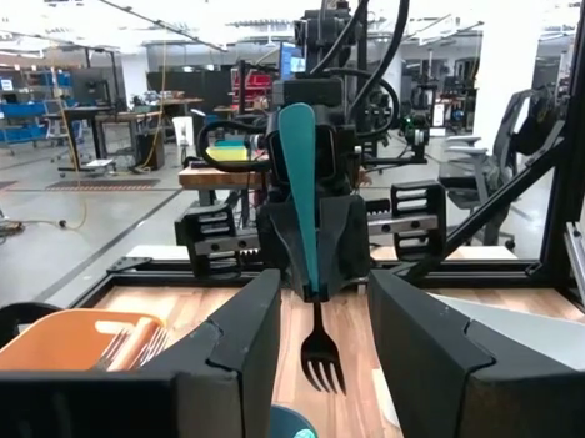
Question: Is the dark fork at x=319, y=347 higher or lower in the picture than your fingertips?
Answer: lower

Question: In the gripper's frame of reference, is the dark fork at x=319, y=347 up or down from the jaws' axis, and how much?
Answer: down 95 mm

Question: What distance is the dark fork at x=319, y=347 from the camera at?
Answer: about 234 mm

